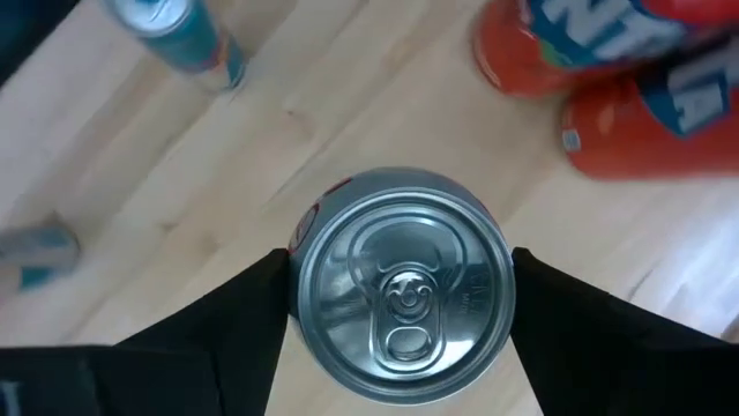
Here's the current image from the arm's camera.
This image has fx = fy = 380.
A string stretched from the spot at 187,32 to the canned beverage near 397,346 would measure 0.225 meters.
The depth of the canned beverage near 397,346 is 0.092 meters.
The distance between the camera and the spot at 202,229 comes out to 0.343 meters.
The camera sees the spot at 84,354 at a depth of 0.036 meters.
